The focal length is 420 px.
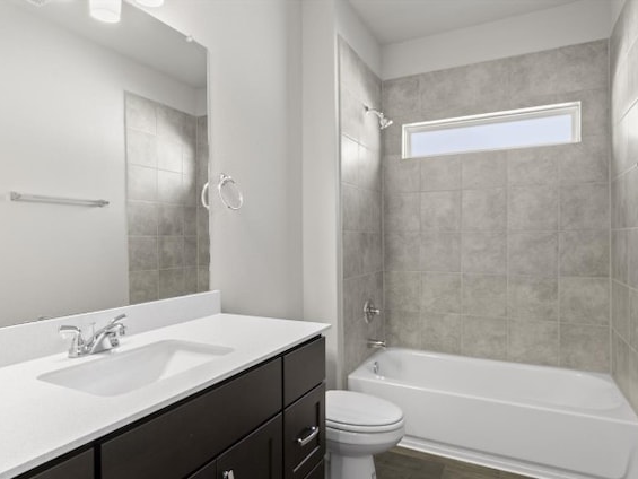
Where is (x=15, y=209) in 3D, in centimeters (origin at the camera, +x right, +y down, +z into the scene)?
(-85, -8, 114)

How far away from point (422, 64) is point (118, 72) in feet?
7.76

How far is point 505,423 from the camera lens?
2265mm

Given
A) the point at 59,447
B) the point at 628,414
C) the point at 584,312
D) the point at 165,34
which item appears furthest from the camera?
the point at 584,312

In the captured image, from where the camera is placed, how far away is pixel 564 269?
9.17ft

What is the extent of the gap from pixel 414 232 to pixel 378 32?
148cm

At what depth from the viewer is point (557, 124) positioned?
2.86 meters

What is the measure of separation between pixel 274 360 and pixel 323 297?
1.19m

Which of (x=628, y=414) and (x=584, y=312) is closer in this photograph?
(x=628, y=414)

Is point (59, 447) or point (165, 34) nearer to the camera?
point (59, 447)

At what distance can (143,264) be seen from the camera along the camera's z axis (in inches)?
60.6

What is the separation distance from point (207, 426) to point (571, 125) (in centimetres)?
292

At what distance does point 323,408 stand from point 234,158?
119 cm

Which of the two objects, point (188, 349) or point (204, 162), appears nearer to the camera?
point (188, 349)

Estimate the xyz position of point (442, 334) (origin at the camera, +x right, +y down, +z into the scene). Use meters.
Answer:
(0.91, 0.71, 3.12)

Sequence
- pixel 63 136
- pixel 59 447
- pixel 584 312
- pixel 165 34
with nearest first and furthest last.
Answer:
pixel 59 447, pixel 63 136, pixel 165 34, pixel 584 312

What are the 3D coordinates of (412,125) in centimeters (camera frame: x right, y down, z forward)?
(71, -87, 321)

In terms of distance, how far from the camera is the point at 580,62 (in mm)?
2747

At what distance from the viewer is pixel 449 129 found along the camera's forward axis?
123 inches

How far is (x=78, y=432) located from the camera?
2.33 feet

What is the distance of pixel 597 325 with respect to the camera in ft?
8.95

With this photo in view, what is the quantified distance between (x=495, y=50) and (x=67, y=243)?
2.94 m

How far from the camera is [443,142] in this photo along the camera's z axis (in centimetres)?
314
